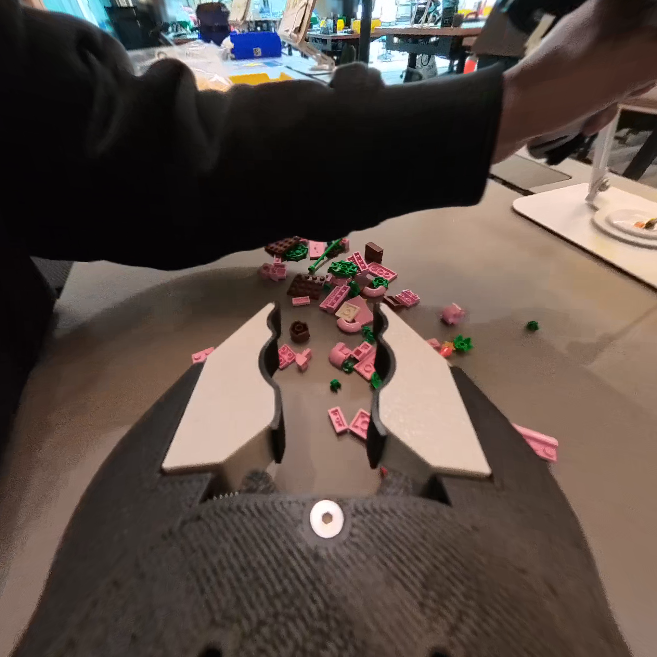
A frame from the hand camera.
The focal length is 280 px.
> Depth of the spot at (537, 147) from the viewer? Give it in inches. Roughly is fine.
9 in
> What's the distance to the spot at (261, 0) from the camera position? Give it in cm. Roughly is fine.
458 cm
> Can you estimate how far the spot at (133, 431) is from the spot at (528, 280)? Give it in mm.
326 mm
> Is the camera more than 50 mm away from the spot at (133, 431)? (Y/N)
Y
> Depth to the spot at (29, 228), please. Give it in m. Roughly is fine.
0.22 m
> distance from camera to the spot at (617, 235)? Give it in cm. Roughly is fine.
30 cm
